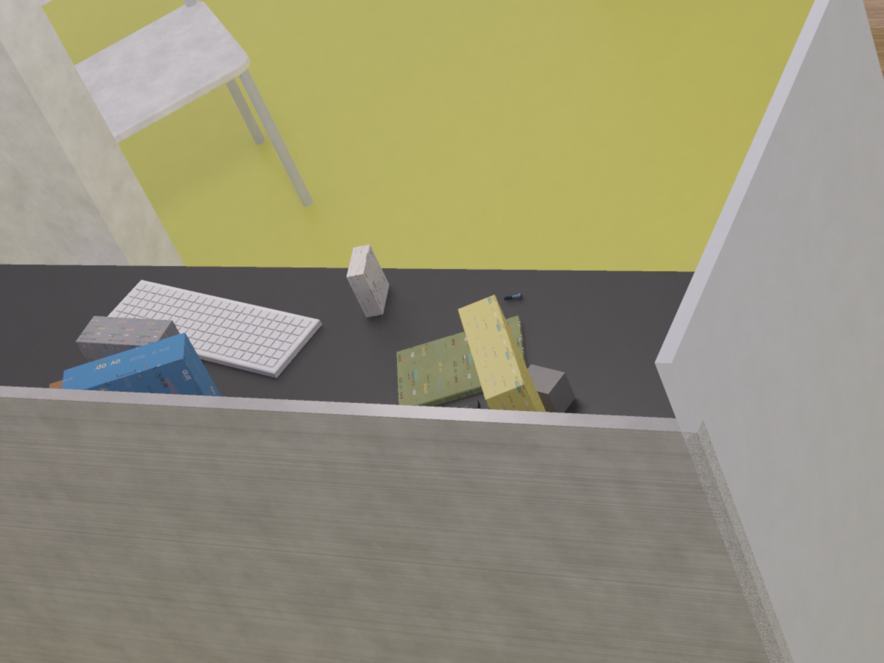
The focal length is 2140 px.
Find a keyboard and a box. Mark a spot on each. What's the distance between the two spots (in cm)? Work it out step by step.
Keyboard: at (224, 326), depth ≈ 361.9 cm
Box: at (367, 281), depth ≈ 348.0 cm
Gap in the image plane ≈ 25.9 cm
Depth gap = 361.9 − 348.0 = 13.9 cm
Straight-line distance = √(gap in the image plane² + depth gap²) = √(25.9² + 13.9²) = 29.4 cm
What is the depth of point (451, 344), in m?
3.384
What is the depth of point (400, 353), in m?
3.411
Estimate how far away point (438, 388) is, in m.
3.316
